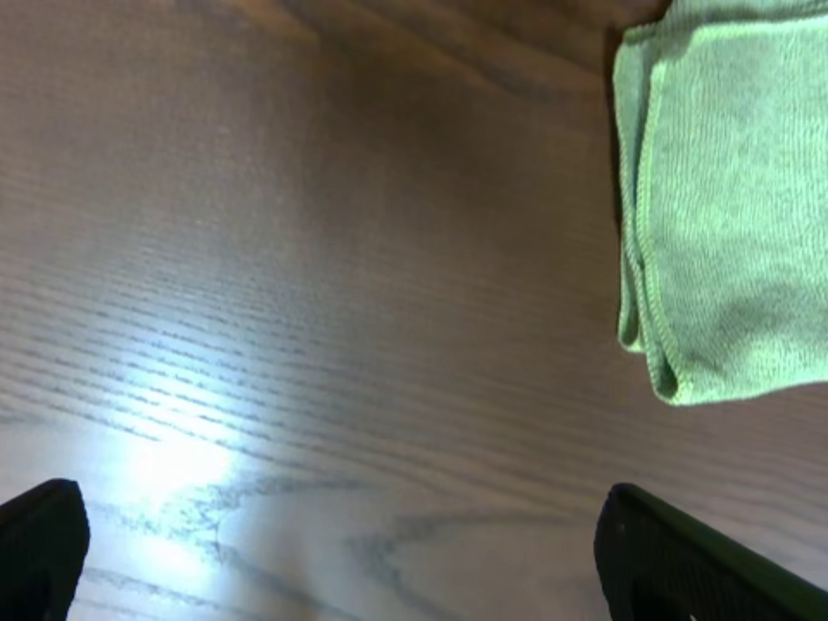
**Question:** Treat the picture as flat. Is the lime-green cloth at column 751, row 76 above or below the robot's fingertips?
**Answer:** The lime-green cloth at column 751, row 76 appears above the robot's fingertips in the picture.

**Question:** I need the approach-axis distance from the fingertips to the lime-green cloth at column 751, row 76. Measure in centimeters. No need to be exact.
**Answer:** Something like 17cm.

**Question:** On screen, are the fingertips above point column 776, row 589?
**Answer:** Yes.

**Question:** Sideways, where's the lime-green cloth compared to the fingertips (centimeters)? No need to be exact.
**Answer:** My estimate is 17cm to the right.

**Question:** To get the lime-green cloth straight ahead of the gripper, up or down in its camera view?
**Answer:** Needs to go up.

